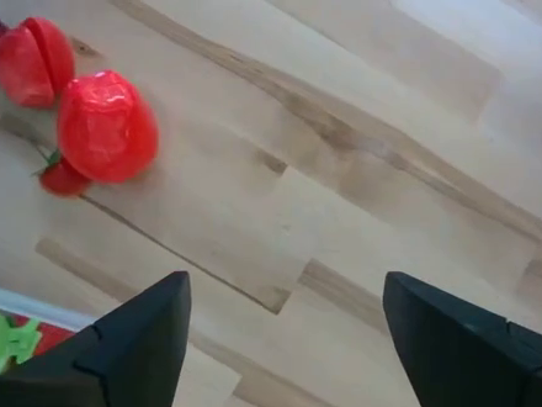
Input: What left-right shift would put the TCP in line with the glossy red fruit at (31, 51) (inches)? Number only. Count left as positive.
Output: 5.5
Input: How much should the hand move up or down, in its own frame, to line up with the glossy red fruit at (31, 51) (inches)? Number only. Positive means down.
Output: -2.6
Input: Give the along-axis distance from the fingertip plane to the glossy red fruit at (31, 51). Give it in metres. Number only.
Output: 0.147
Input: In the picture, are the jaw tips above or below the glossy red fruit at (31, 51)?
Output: below
